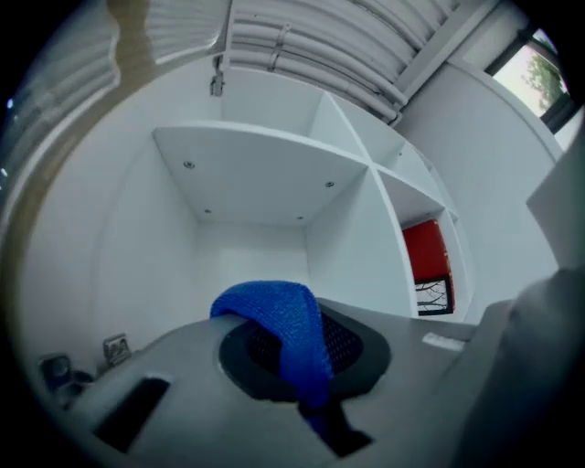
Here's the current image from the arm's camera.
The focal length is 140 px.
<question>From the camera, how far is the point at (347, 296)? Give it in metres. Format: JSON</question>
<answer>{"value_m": 0.210}</answer>
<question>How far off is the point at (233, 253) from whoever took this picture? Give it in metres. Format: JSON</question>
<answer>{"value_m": 0.298}</answer>
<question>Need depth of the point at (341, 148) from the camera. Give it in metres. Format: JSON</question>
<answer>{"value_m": 0.234}</answer>
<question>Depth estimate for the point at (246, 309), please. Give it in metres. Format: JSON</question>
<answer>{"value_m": 0.073}</answer>
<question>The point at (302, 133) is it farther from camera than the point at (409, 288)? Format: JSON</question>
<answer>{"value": true}</answer>
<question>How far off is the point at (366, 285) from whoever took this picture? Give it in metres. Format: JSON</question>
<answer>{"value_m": 0.178}</answer>
